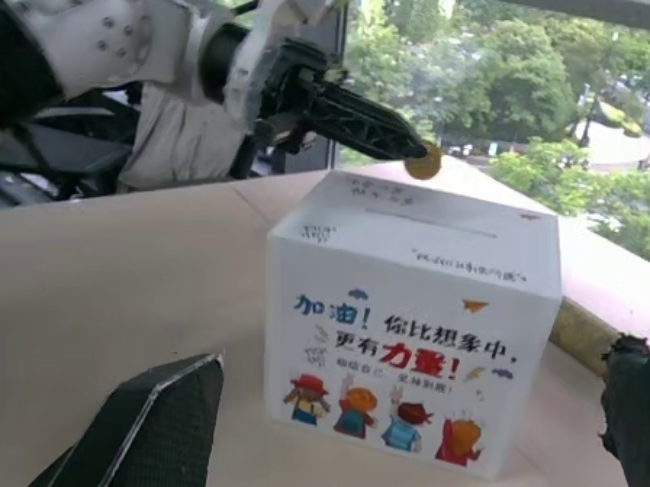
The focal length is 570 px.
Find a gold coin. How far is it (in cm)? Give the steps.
Location: (425, 167)
Edges: (411, 176), (439, 149)
Apparent size = √((439 - 411)² + (176 - 149)²) = 39 px
True size ≈ 2.6 cm
Distance = focal length × true size / apparent size = 570 × 2.6 / 39 = 38.0 cm
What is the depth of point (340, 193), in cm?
37.8
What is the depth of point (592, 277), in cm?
59.9
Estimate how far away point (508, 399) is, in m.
0.333
